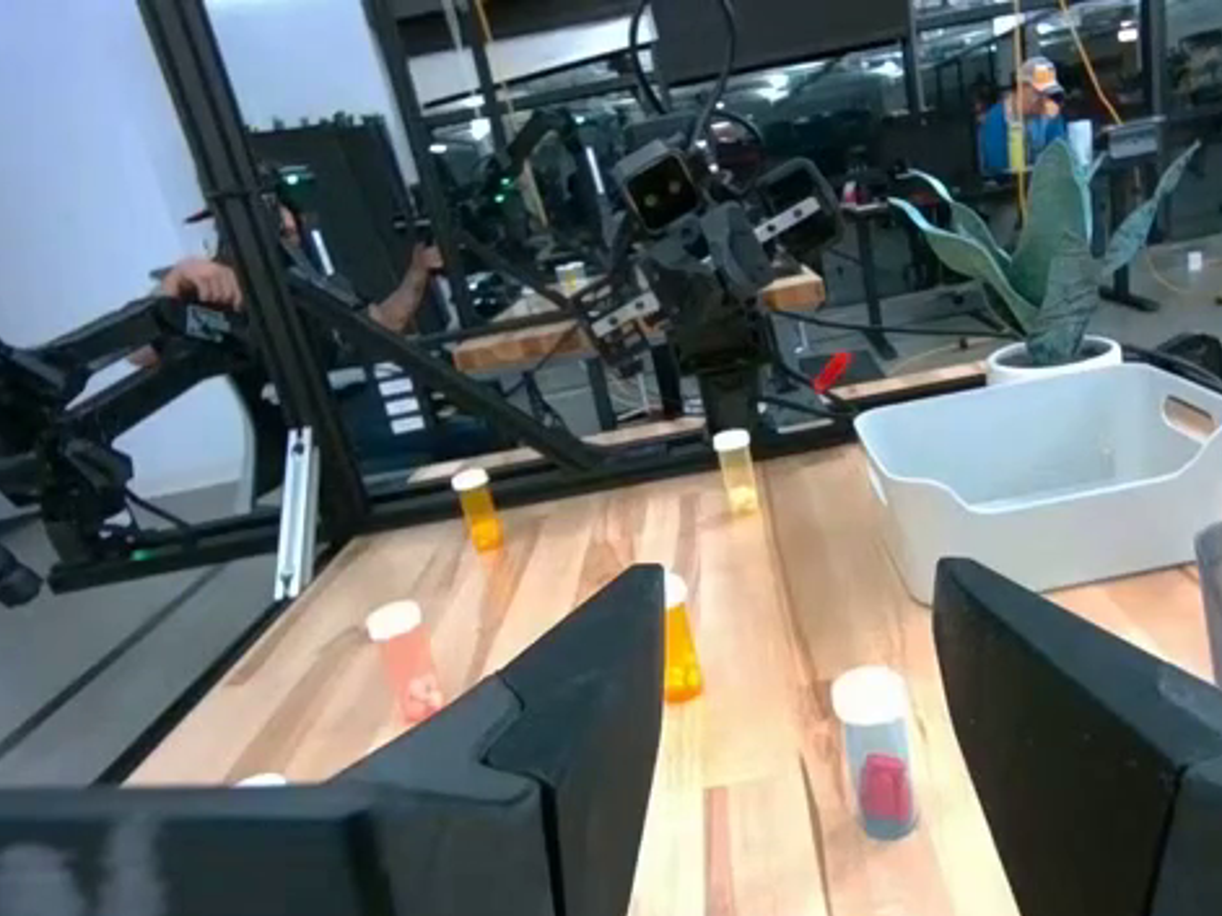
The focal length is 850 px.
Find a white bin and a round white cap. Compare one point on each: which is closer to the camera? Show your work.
White bin: pixel (1044, 478), depth ≈ 56.7 cm
Round white cap: pixel (873, 696), depth ≈ 30.9 cm
Depths: 30.9 < 56.7
Closer to the camera: round white cap
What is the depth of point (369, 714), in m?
0.467
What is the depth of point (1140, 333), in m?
3.444
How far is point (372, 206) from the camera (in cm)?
191.2
